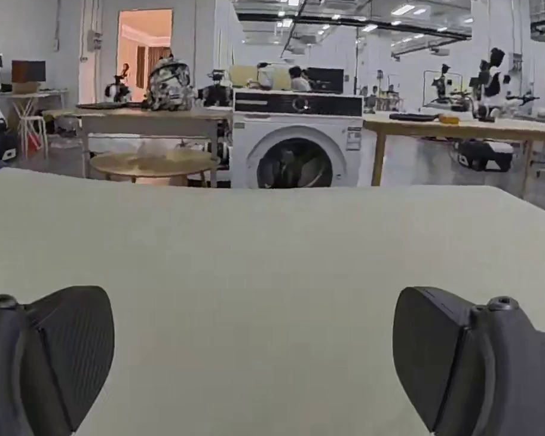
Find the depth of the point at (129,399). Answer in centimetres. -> 30.8 centimetres.
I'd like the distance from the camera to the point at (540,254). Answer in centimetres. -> 58.7 centimetres.
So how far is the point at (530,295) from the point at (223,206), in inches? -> 27.8 inches.
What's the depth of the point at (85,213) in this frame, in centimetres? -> 72.2 centimetres.
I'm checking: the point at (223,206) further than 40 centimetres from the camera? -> Yes.
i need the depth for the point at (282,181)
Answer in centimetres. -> 162.4 centimetres.
